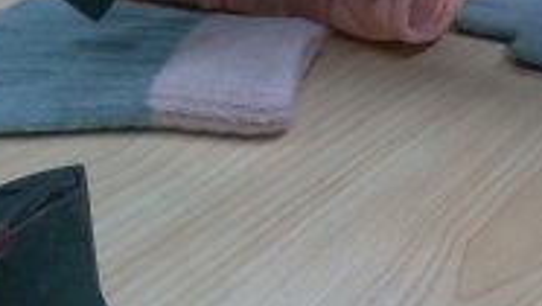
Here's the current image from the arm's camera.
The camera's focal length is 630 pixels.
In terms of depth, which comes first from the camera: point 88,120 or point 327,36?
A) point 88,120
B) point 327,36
A
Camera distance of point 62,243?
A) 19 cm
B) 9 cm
B
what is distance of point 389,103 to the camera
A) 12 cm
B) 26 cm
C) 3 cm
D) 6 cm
B
